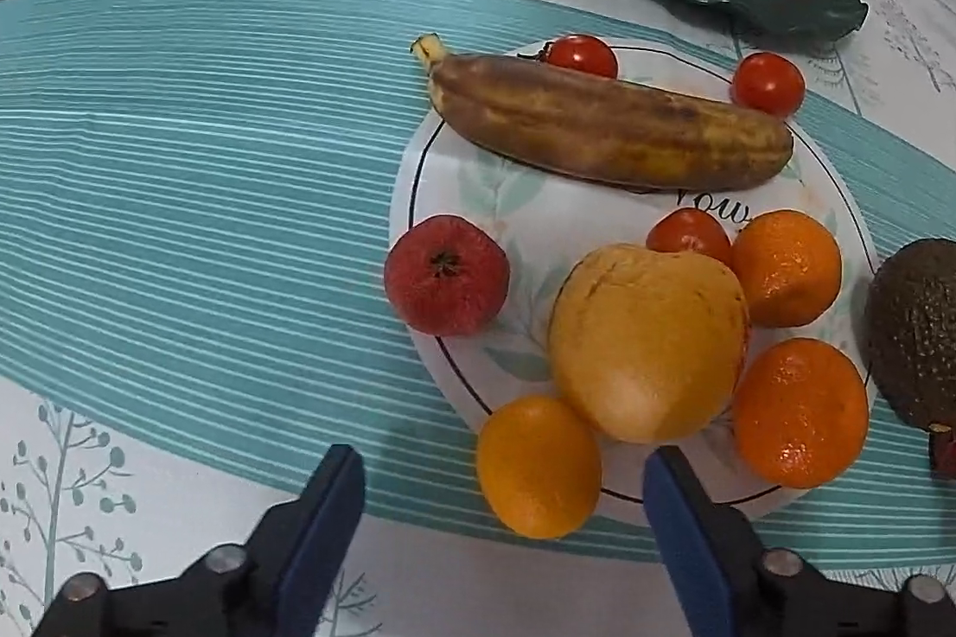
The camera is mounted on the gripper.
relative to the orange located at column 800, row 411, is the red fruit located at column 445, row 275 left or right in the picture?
Left
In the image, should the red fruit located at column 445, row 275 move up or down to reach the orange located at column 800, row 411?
Down
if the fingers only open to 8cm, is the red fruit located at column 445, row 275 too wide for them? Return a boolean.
False
